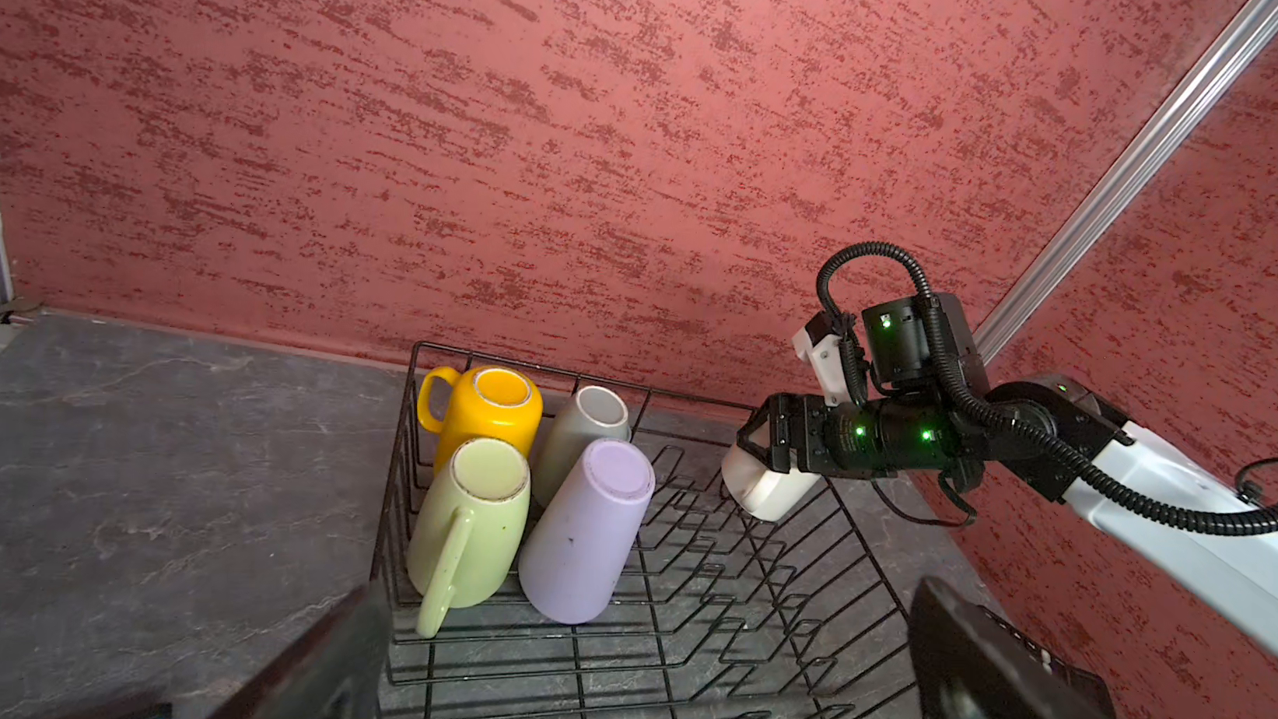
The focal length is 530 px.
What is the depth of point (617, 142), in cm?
53.6
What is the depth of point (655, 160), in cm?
55.7
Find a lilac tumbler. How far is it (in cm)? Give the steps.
Pixel: (578, 545)
Edge pixels: (549, 617), (620, 441)
Size in the image = √((620 - 549)² + (617 - 441)²) = 190 px
Actual size ≈ 14.5 cm
Depth = focal length · actual size / size in the image = 530 · 14.5 / 190 = 40.4 cm
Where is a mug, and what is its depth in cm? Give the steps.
Pixel: (474, 510)
Edge pixels: (416, 522), (514, 557)
Size in the image = √((514 - 416)² + (557 - 522)²) = 104 px
Actual size ≈ 7.5 cm
Depth = focal length · actual size / size in the image = 530 · 7.5 / 104 = 38.2 cm
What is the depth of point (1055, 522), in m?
0.75
